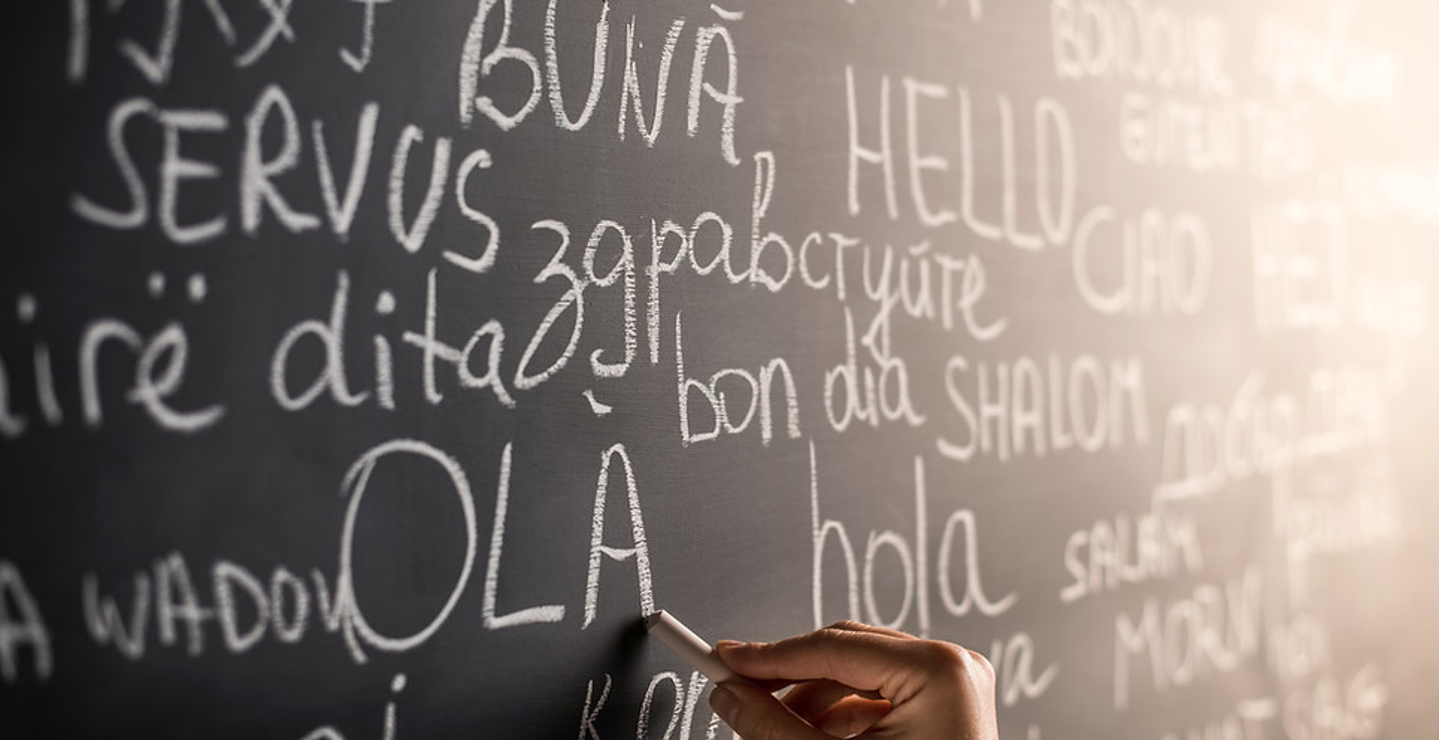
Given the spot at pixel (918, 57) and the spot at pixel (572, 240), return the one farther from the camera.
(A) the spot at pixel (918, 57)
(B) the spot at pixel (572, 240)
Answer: A
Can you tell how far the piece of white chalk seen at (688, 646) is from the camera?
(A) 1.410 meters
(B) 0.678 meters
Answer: B
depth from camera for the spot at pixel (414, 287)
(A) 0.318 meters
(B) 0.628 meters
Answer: B
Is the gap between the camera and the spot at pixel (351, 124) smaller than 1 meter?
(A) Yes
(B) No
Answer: A
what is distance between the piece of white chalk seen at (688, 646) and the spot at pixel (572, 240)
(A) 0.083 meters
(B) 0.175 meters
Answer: B
